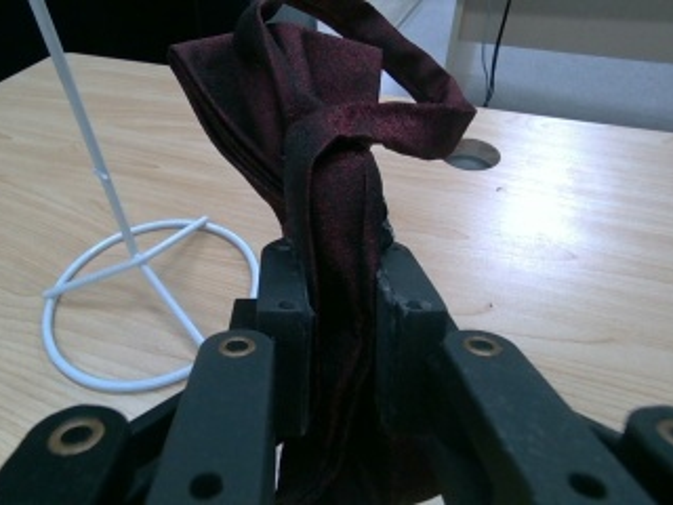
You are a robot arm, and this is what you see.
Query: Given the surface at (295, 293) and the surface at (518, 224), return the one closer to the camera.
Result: the surface at (295, 293)
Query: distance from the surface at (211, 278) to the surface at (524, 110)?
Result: approx. 55.8 inches
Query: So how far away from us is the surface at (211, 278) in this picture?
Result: approx. 11.6 inches
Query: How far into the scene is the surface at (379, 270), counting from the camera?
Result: approx. 3.7 inches
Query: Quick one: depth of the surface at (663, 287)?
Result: approx. 11.4 inches
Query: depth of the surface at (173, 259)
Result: approx. 12.1 inches
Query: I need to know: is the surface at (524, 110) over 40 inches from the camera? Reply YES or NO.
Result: YES
